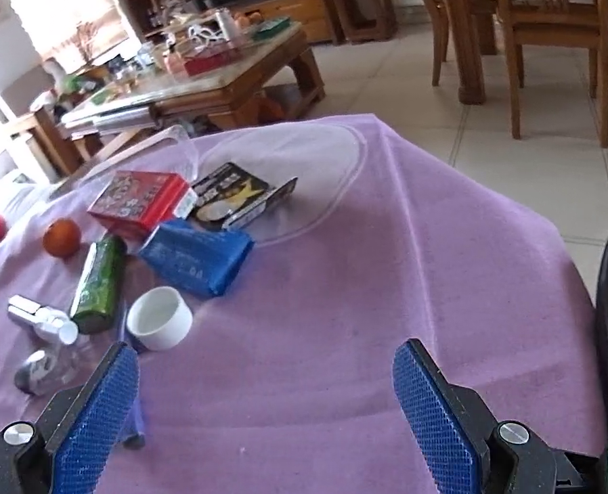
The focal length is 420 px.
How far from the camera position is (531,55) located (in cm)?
205.2

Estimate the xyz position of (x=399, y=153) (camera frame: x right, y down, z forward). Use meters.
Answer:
(0.068, -0.065, 0.284)

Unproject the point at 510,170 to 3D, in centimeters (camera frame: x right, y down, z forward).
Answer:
(77.1, -28.0, 140.6)

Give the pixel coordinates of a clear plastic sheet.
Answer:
(326, 172)

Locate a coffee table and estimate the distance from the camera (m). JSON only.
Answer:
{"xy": [229, 82], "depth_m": 1.637}

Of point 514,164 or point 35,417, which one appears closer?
point 35,417

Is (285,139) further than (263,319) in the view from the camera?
Yes

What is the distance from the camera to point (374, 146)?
29.8 cm

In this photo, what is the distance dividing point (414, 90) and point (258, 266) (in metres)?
2.10

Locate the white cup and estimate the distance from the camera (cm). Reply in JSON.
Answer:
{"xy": [158, 318], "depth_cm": 24.0}

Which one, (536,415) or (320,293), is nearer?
(536,415)

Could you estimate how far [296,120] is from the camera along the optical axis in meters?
2.12

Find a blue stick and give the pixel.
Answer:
(133,421)

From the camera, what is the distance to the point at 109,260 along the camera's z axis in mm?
282

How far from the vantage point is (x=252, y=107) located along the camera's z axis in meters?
1.80

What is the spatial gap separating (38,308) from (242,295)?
14.3cm

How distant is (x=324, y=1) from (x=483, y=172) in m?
2.18

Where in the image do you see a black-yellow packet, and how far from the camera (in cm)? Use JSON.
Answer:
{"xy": [233, 193], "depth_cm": 31.8}

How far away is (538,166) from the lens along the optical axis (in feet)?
4.49

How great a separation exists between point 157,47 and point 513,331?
2597 millimetres

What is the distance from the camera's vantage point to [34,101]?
103.90 inches

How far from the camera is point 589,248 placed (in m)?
1.05
